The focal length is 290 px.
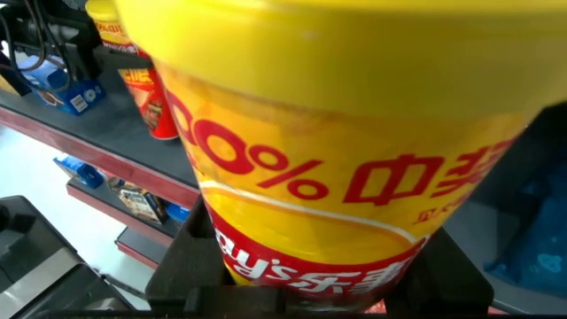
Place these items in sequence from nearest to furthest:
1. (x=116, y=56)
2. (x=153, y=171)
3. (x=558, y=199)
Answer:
(x=558, y=199), (x=116, y=56), (x=153, y=171)

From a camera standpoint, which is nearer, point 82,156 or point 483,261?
point 483,261

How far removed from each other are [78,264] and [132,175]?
0.546 feet

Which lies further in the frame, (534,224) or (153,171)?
(153,171)

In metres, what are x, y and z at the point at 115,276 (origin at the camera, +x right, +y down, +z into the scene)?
(-0.823, 0.577, 1.413)

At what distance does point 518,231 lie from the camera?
33.5 cm

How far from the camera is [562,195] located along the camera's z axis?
0.918 ft

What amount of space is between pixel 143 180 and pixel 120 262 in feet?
3.950

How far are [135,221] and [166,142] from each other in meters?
0.523

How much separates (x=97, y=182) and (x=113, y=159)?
606mm

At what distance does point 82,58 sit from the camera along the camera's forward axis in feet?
1.206

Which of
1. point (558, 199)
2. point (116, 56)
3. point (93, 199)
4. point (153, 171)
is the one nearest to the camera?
point (558, 199)

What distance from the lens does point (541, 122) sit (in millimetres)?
441

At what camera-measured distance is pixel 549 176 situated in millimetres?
309

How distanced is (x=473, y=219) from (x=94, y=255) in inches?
67.27

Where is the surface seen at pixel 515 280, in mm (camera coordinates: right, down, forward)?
(246, 129, 303)

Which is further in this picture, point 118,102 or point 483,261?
point 118,102

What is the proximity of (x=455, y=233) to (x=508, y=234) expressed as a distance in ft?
0.194

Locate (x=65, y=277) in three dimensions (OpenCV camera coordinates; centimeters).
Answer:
(-35.2, 19.2, 46.3)

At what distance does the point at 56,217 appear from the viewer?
161.7cm

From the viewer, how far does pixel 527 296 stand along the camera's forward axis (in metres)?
0.301

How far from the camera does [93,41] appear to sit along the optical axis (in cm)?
37.5

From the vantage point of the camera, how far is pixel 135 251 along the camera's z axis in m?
1.349
